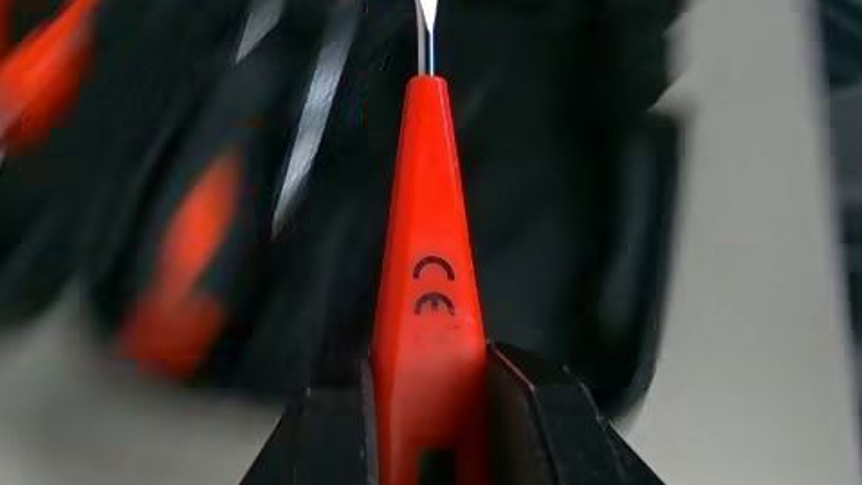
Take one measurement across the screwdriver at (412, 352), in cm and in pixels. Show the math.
Actual span ≈ 1.5 cm
Edge pixels: (372, 354), (485, 351)
Span in pixels = √((485 - 372)² + (354 - 351)²) = 113 px
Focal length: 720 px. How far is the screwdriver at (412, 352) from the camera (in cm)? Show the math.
Distance = focal length × actual span / span in pixels = 720 × 1.5 / 113 = 9.6 cm
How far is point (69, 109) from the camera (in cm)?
18.7
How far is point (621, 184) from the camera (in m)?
0.19
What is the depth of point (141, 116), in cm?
18.2
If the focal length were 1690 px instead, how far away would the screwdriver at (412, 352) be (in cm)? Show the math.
Distance = focal length × actual span / span in pixels = 1690 × 1.5 / 113 = 22.4 cm
